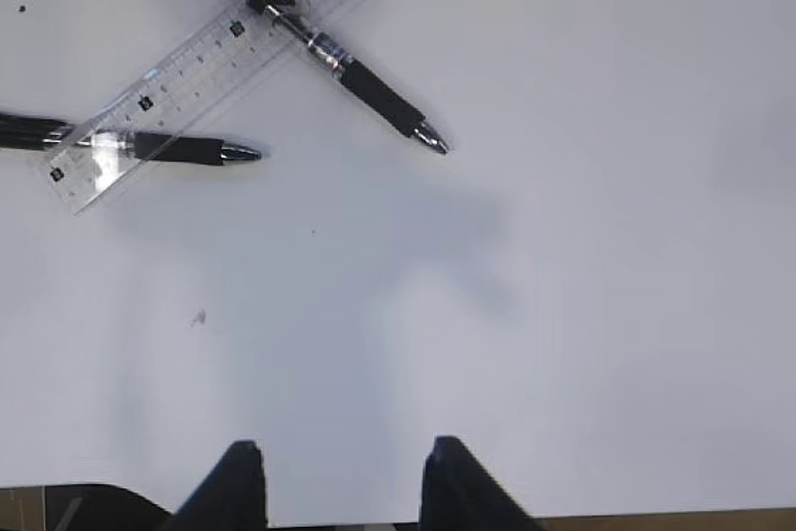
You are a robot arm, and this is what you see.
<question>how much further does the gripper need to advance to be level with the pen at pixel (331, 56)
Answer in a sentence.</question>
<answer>To be level with the pen at pixel (331, 56), the gripper must still advance 20.6 cm.</answer>
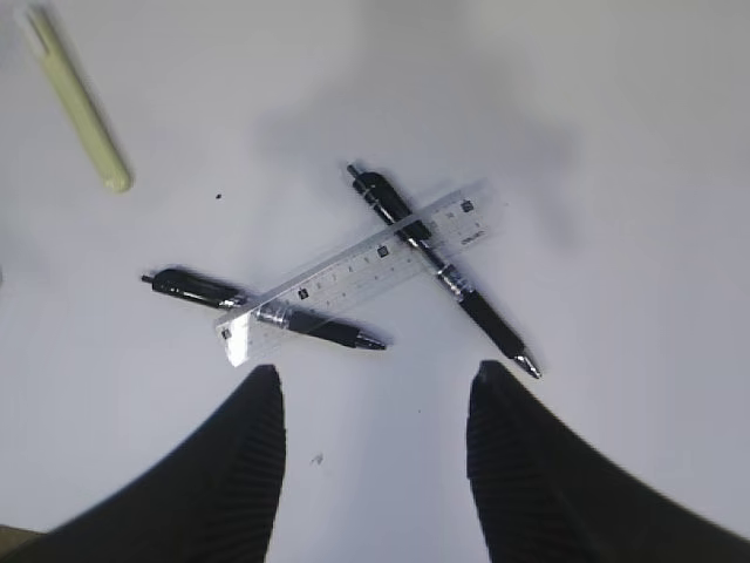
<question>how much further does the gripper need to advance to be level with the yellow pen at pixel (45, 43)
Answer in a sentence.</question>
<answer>To be level with the yellow pen at pixel (45, 43), the gripper must still advance 27.8 cm.</answer>
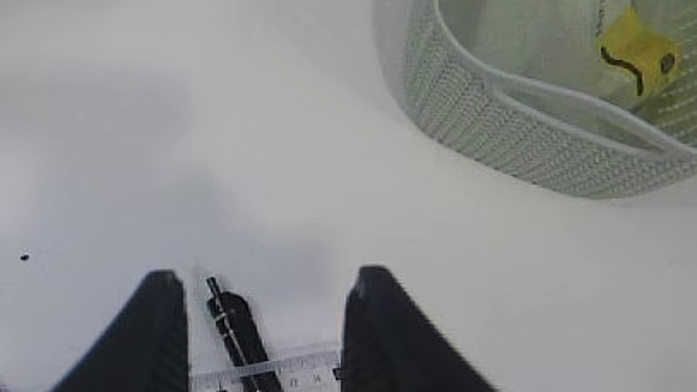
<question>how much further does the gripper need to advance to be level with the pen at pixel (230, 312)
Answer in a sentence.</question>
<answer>To be level with the pen at pixel (230, 312), the gripper must still advance 19.0 cm.</answer>
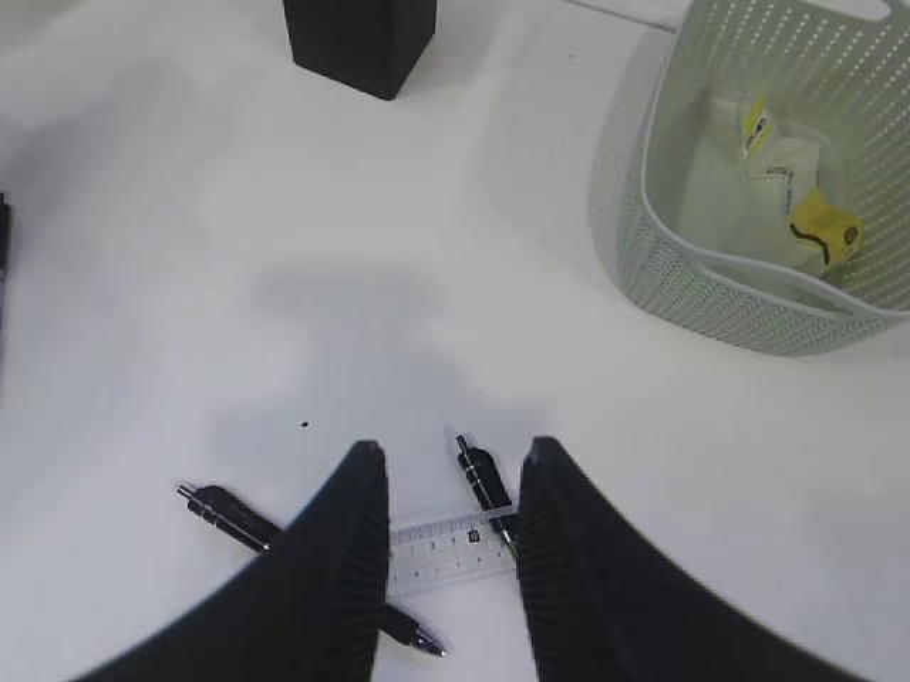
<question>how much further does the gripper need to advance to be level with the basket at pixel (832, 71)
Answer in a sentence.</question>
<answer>To be level with the basket at pixel (832, 71), the gripper must still advance 36.0 cm.</answer>
